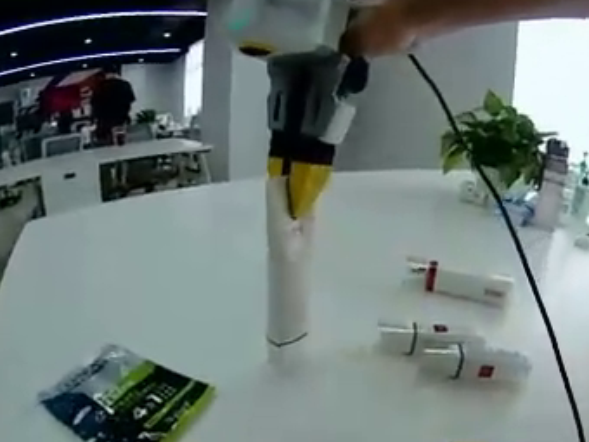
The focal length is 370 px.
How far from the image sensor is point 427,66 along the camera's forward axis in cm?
273.0

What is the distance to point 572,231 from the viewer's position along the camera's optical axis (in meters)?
0.908

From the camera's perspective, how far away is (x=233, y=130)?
2.774 m

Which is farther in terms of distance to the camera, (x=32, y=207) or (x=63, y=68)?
(x=63, y=68)

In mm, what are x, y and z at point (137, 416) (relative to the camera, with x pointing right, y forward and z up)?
(-142, 265, -163)

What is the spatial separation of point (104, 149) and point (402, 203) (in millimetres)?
2696

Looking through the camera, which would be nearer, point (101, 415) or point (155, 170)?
point (101, 415)

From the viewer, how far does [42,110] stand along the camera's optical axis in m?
3.855

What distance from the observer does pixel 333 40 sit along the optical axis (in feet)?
0.749

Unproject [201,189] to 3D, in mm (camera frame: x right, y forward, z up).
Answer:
(-284, 1104, 101)

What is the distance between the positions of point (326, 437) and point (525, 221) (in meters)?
0.915

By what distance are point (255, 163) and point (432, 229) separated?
230.1 centimetres

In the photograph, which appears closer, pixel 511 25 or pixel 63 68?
pixel 511 25

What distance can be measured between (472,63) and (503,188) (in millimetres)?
1950

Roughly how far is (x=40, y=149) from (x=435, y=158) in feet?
12.358

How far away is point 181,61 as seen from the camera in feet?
19.294

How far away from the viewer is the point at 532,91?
81.92 inches

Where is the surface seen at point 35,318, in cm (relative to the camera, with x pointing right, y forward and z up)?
(-36.8, 40.7, -11.5)

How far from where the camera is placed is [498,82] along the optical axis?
2.264 m

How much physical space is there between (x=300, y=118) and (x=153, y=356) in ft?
0.916

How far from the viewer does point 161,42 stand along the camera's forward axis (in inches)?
222.98

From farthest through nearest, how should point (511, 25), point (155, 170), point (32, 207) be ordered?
1. point (32, 207)
2. point (155, 170)
3. point (511, 25)

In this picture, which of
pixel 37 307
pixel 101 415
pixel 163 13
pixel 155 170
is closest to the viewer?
pixel 101 415
